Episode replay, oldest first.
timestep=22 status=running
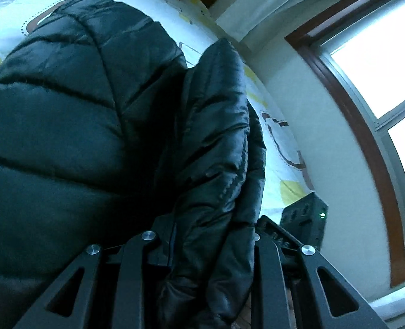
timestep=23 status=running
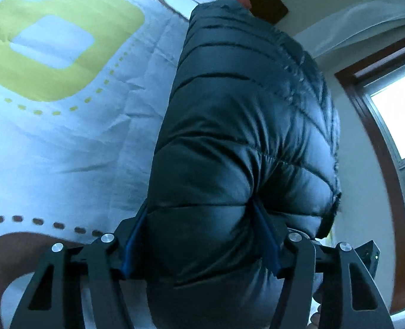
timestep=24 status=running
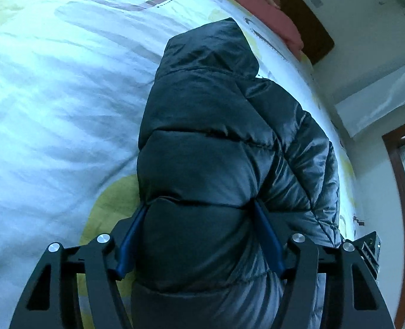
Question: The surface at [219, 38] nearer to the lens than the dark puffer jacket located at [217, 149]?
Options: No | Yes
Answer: No

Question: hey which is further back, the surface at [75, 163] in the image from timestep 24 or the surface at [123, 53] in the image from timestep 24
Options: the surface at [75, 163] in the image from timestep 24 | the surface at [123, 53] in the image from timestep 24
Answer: the surface at [123, 53] in the image from timestep 24

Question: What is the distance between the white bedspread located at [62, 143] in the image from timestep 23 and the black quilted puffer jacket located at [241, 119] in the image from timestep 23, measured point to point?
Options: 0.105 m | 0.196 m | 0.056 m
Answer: 0.105 m

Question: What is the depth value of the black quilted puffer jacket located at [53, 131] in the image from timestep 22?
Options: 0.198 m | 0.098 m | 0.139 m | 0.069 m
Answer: 0.098 m

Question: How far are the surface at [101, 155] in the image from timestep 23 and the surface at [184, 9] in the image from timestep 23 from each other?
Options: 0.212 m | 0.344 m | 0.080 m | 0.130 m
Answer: 0.344 m

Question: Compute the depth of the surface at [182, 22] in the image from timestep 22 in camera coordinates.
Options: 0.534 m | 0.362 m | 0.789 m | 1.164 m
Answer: 0.534 m

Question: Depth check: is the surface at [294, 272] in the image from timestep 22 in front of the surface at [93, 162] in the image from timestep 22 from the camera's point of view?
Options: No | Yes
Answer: Yes

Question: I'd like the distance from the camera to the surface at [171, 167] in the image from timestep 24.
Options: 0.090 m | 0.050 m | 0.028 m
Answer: 0.090 m

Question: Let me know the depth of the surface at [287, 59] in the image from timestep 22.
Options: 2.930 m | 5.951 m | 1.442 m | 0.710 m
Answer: 0.710 m

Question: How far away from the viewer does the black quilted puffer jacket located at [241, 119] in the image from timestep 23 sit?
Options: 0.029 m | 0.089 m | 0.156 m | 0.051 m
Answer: 0.089 m

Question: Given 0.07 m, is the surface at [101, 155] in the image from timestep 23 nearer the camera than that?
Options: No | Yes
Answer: No

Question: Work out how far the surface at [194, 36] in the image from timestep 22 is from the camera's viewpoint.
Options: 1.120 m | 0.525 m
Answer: 0.525 m

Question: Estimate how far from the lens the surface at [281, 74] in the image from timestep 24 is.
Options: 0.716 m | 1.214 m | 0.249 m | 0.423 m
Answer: 0.423 m

